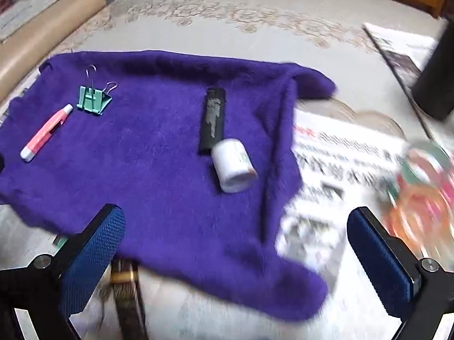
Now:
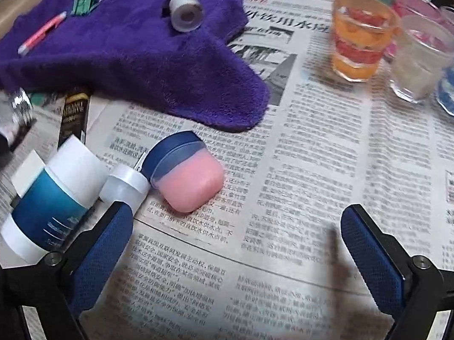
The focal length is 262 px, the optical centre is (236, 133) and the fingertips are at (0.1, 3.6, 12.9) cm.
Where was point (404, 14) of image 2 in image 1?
out of view
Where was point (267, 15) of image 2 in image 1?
[317, 162]
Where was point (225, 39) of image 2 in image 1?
[282, 215]
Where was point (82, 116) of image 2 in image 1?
[139, 302]
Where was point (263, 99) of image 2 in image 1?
[324, 300]
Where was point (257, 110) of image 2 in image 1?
[318, 308]
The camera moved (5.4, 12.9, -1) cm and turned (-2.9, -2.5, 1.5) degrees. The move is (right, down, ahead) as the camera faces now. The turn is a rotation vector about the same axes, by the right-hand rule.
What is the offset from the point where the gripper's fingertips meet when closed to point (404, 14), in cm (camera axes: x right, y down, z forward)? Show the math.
Same point in image 1: out of view, so can't triangulate
Depth ~ 15.0 cm
Right of the camera ~ 12.5 cm
Down from the camera ~ -8.8 cm
From the fingertips = (right, down, depth) - fingertips = (12.5, -8.8, 15.0) - (0.1, 3.6, 12.9) = (12.4, -12.4, 2.1) cm
Would closing now pinch that exact spot? no
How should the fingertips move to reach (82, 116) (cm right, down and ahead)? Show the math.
Same point in image 1: (139, 302)
Lens distortion: too large to triangulate
Depth ~ 16.8 cm
Right of the camera ~ -11.4 cm
Down from the camera ~ -1.2 cm
From the fingertips = (right, down, depth) - fingertips = (-11.4, -1.2, 16.8) - (0.1, 3.6, 12.9) = (-11.5, -4.8, 3.9) cm
Would closing now pinch that exact spot? no
